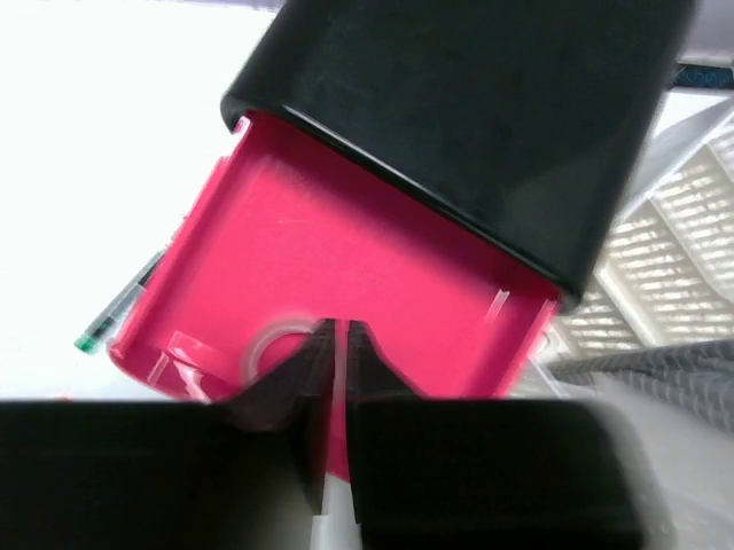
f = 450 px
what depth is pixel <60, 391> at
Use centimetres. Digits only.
30.8

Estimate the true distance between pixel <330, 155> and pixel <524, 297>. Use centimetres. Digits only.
12.1

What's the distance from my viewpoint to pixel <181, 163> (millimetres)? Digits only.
343

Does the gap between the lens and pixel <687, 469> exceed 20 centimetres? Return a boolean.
True

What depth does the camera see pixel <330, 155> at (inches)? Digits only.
8.7

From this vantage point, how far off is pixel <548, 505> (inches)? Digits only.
1.1

